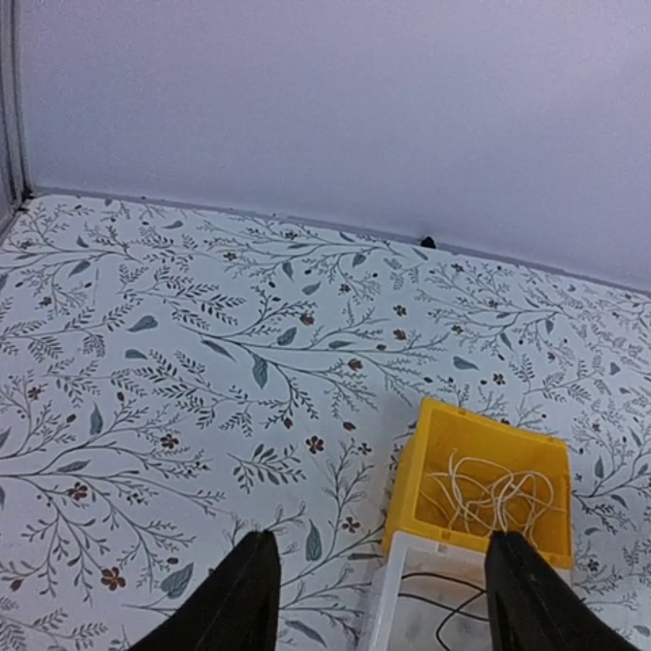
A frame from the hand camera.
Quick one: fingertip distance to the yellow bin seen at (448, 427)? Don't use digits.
twenty-nine centimetres
